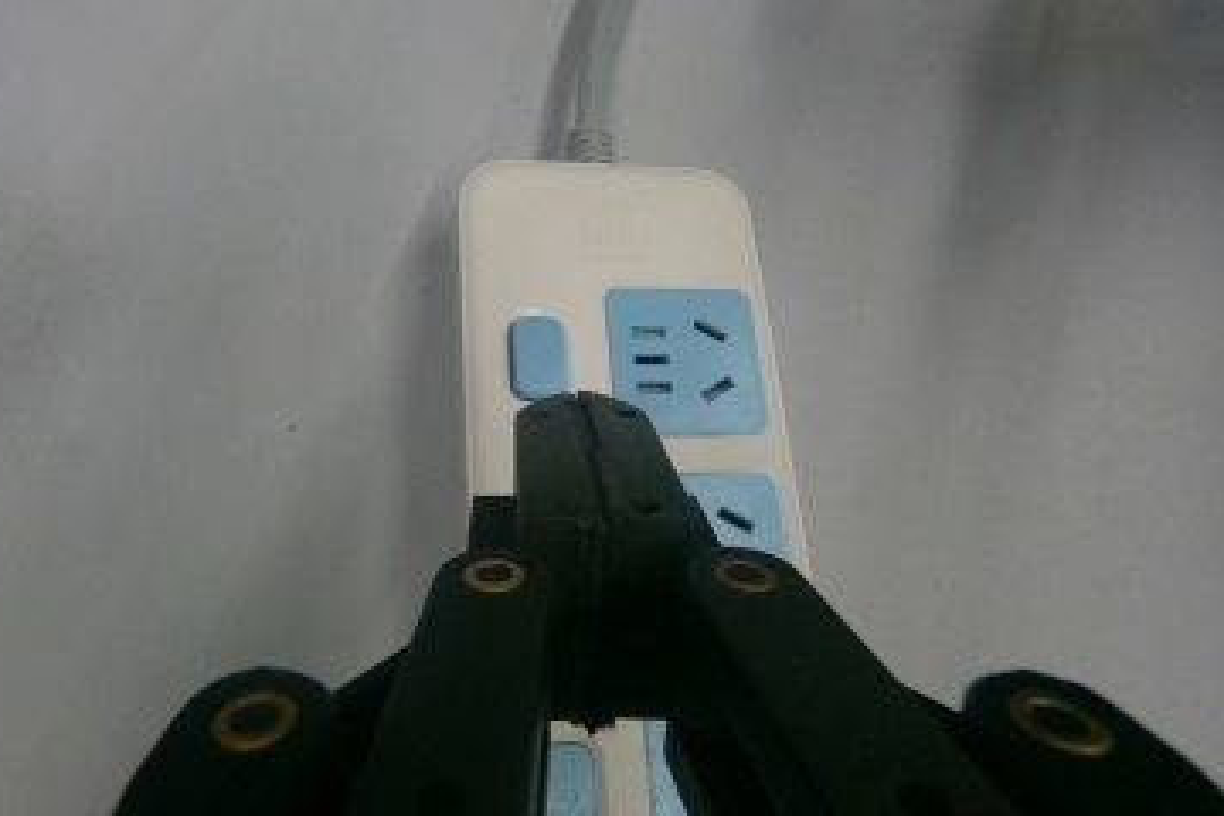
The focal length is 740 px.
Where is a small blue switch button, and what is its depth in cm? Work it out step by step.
Position in the image: (535, 334)
Endpoints: (511, 358), (566, 358)
Span in pixels = 566 - 511 = 55 px
Physical span ≈ 1.2 cm
Depth = focal length · physical span / span in pixels = 740 · 1.2 / 55 = 16.1 cm
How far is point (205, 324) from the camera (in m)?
0.182
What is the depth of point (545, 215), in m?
0.169
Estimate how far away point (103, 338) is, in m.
0.178
